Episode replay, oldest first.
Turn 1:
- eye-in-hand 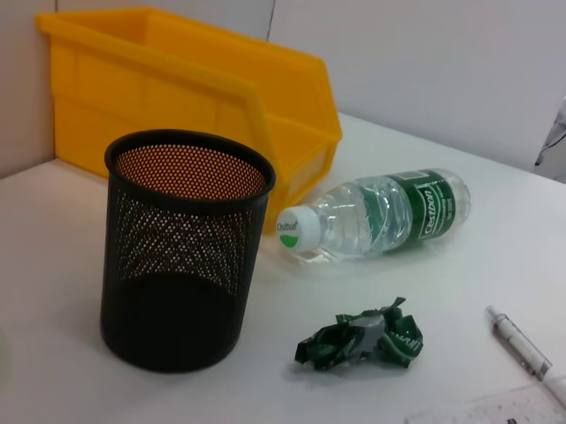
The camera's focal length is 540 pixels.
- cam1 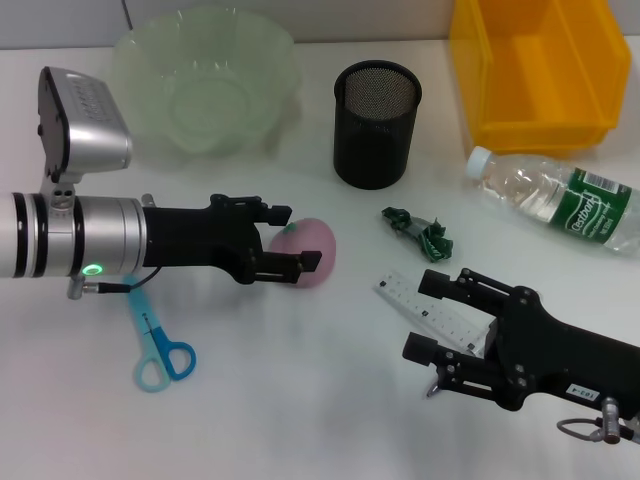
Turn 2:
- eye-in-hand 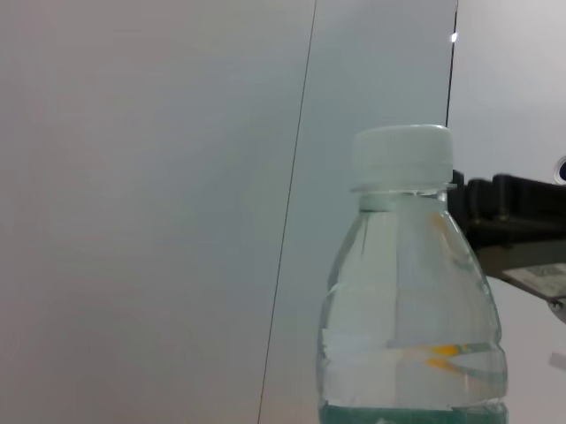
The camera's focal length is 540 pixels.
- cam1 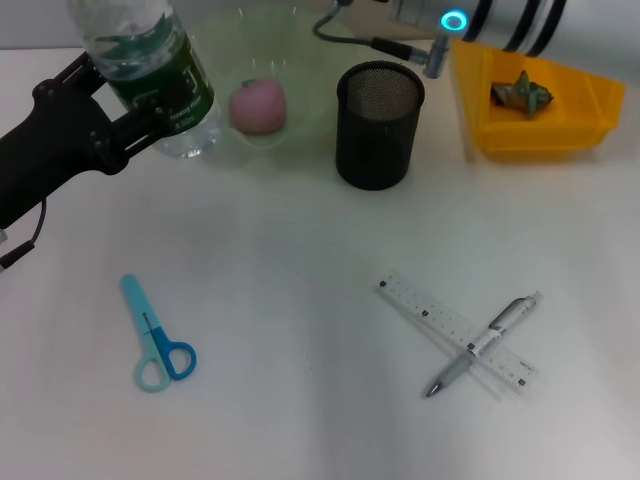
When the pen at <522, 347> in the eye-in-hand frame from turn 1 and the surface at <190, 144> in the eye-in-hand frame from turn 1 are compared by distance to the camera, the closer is the surface at <190, 144> in the eye-in-hand frame from turn 1.
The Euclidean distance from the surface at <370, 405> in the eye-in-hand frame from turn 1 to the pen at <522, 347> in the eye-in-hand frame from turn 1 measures 4.8in.
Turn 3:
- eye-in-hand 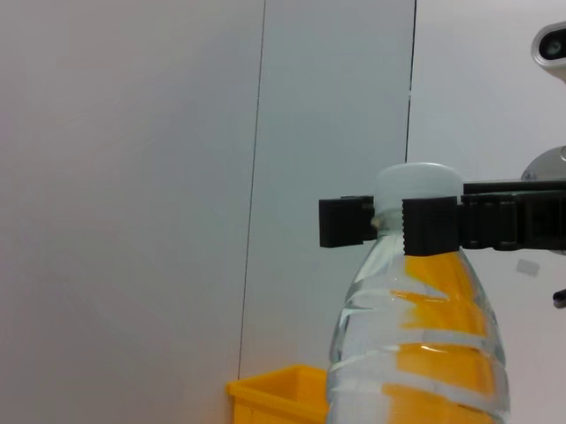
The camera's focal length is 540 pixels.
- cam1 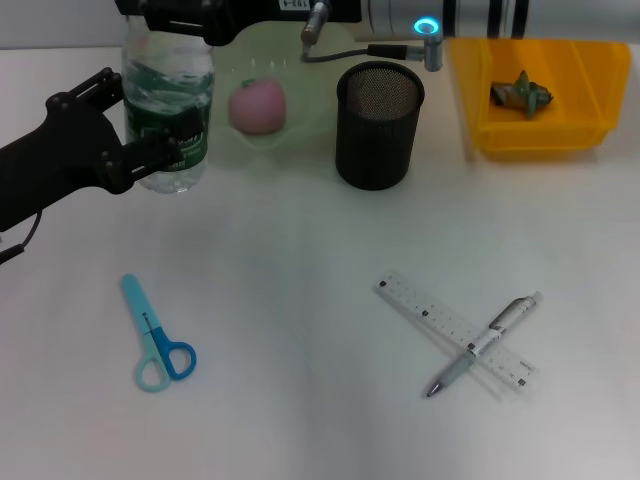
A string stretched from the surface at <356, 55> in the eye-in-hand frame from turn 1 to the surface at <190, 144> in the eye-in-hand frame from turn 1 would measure 20.0in.
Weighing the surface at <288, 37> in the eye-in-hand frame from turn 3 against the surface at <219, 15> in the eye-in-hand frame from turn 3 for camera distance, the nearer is the surface at <219, 15> in the eye-in-hand frame from turn 3.
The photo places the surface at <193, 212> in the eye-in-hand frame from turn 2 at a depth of 20.2in.
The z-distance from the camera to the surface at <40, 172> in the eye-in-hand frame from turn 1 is 17.2in.
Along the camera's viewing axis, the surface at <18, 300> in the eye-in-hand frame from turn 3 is 15.4in out.
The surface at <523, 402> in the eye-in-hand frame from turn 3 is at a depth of 31.7in.
